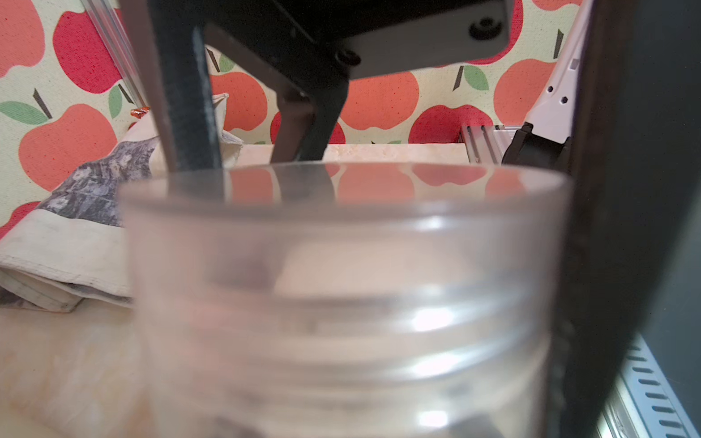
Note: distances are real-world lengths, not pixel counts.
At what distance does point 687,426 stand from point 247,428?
15.59 inches

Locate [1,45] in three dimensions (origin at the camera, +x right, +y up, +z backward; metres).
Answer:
(-0.544, 0.252, -0.486)

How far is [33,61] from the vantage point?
525mm

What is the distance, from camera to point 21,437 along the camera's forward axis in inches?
8.39

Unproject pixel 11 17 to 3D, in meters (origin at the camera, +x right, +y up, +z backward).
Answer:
(-0.540, 0.300, -0.498)

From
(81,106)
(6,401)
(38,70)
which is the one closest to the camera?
(6,401)

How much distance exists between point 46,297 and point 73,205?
0.122 metres

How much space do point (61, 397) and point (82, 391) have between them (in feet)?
0.064

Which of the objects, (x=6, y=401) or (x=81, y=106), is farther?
(x=81, y=106)

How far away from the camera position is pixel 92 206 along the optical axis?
43.7cm

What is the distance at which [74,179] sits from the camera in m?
0.465

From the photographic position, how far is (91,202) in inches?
17.35

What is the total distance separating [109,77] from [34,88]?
0.487 feet

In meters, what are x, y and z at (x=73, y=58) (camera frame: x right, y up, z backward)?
(-0.521, 0.282, -0.584)

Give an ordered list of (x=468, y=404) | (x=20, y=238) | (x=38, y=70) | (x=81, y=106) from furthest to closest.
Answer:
(x=81, y=106), (x=38, y=70), (x=20, y=238), (x=468, y=404)

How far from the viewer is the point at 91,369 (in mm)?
338

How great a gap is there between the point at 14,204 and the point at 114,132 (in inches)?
9.07

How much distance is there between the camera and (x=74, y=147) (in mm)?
586

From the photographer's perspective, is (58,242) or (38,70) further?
(38,70)

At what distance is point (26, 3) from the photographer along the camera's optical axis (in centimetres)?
51.7

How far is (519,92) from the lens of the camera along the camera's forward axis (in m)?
0.614

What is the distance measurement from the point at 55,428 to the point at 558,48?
0.883m

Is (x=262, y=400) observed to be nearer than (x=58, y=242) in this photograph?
Yes
